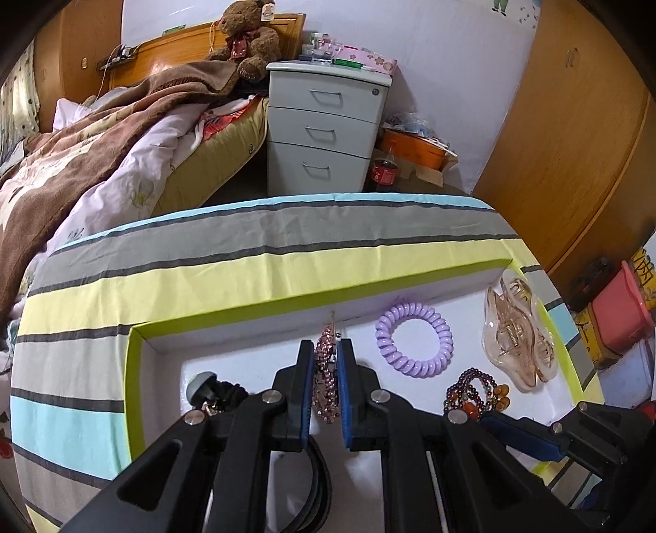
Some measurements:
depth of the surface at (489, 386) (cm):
13.0
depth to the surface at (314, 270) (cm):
18.0
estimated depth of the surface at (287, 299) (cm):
12.4
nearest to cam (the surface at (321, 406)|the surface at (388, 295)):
surface at (321, 406)
